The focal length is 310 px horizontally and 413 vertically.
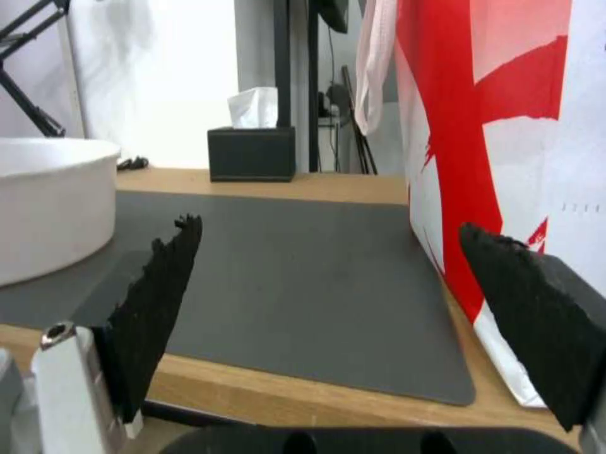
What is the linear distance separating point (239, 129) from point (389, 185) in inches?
14.57

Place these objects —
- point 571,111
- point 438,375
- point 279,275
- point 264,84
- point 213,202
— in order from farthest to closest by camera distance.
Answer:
point 264,84
point 213,202
point 279,275
point 438,375
point 571,111

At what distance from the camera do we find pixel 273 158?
73.1 cm

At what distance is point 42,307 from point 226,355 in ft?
0.701

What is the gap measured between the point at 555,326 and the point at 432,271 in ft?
0.916

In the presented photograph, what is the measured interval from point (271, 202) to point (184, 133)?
18.76 inches

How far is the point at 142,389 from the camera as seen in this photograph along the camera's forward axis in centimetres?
8.6

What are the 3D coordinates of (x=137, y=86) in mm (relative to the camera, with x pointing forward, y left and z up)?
(923, 508, 319)

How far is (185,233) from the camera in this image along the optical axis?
0.116m

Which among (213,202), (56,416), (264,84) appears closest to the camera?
(56,416)

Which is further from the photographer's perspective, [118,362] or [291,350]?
[291,350]

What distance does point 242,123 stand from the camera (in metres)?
0.778

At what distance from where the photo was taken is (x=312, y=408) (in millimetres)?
208

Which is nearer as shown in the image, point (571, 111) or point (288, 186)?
point (571, 111)

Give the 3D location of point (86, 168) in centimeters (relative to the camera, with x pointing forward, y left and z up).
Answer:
(37.7, 27.1, 5.4)

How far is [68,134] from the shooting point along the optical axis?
959mm

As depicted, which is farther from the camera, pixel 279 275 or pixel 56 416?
pixel 279 275

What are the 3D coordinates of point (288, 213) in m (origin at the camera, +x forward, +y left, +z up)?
(0.536, 0.029, 0.017)

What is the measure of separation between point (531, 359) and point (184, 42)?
976 millimetres

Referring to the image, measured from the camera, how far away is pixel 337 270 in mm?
359

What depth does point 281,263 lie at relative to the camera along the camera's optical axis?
37.8cm

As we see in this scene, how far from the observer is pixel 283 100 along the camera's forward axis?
0.961 metres

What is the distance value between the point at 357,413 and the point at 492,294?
125 millimetres
